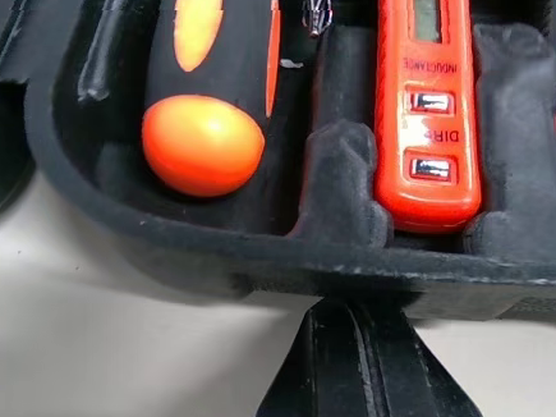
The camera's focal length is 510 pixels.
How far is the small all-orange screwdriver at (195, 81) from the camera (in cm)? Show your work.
Physical size: about 2.5 cm
Edges: (149, 77), (273, 90)
Size in pixels = sqrt((273 - 149)^2 + (90 - 77)^2) = 125 px
Depth = focal length * physical size / size in pixels = 510 * 2.5 / 125 = 10.2 cm
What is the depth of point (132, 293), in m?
0.11
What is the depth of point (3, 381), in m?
0.10
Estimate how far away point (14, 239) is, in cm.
10.9
